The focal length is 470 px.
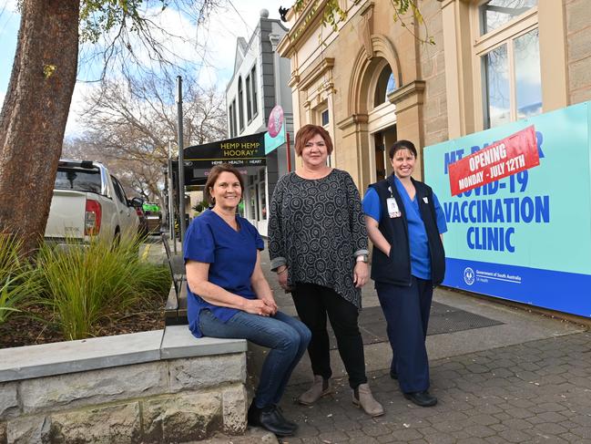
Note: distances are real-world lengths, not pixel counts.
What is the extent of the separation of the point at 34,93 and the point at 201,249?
2.73 metres

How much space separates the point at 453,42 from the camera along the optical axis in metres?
6.84

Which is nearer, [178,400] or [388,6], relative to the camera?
[178,400]

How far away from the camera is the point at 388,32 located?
8.55 m

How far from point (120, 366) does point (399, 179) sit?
7.34 feet

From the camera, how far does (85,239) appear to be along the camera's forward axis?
529 cm

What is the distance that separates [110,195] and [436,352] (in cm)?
611

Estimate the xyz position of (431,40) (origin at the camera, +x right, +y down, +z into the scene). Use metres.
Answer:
(1.91, -2.55, 6.67)

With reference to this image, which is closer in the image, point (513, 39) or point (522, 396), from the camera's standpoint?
point (522, 396)

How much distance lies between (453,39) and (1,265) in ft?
20.6

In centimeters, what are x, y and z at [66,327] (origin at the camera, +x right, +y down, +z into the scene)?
(-163, 75, 338)

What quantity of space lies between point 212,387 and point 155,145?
32796 millimetres

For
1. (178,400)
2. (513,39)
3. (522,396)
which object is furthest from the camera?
(513,39)

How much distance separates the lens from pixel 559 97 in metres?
5.16

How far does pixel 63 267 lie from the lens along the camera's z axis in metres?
3.91

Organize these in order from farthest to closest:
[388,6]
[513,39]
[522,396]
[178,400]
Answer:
[388,6] > [513,39] > [522,396] > [178,400]

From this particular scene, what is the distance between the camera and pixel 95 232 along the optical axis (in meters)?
5.95

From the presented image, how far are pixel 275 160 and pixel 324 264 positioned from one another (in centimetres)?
1465

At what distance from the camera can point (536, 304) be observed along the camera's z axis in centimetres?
520

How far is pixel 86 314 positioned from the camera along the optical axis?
3490 millimetres

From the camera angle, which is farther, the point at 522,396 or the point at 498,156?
the point at 498,156

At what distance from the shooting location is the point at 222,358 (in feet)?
9.20

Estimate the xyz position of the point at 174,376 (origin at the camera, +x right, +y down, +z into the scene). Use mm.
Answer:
(-702, 892, 2750)
